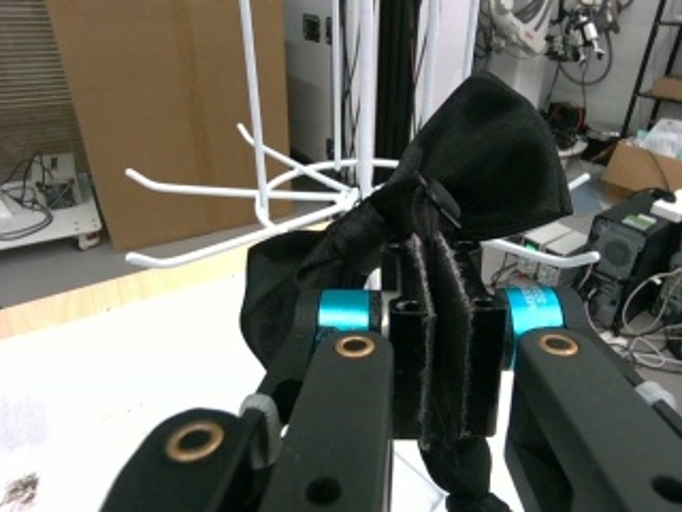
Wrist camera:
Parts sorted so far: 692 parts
**From where the camera stands, is the point at (69, 276) or the point at (437, 184) closer?**
point at (437, 184)

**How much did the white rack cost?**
I can't tell the rack's price from a photo.

**What's the range from the camera to the point at (77, 220), in m? Roughly is fine. Just the number.**
2.0

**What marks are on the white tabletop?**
Dark smudges at the left

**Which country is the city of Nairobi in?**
Nairobi is in Kenya.

**So how far away from us is the point at (661, 84) in this picture, in m? Roughly is fine. Just the number.**
2.5

**is the point at (158, 144) nearer to camera compared to the cloth located at (482, 161)
Reply YES or NO.**
NO

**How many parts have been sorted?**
692 parts

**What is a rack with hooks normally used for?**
It is normally used for hanging up small items.

